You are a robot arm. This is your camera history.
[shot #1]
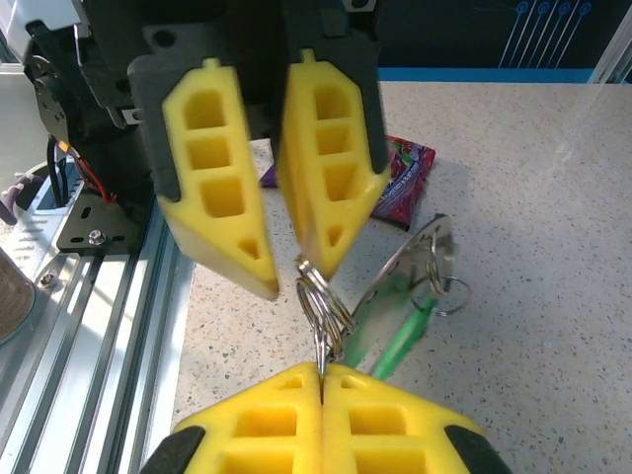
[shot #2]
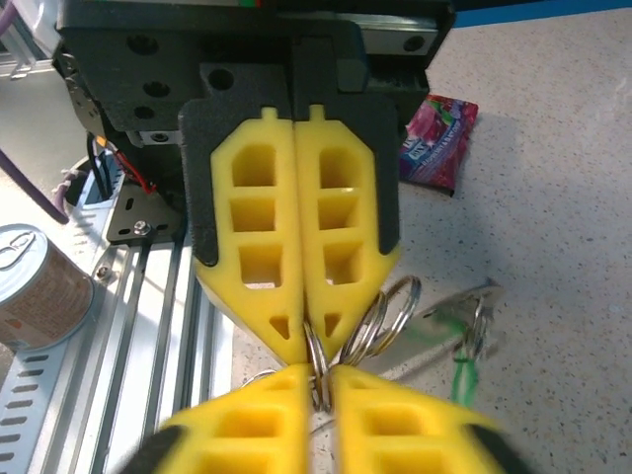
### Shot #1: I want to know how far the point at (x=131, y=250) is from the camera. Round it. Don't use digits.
thirteen inches

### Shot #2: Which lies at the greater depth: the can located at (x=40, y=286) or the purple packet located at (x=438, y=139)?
the purple packet

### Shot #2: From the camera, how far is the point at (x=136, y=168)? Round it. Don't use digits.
fourteen inches

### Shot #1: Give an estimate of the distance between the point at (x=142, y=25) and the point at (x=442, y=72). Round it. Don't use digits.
twenty-six inches

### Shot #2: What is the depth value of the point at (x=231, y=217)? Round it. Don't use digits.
four inches

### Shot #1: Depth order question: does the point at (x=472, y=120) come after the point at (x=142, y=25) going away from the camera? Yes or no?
yes

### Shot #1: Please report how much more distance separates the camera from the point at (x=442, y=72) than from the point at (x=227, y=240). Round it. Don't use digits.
twenty-two inches

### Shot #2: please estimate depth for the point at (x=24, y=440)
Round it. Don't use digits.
ten inches

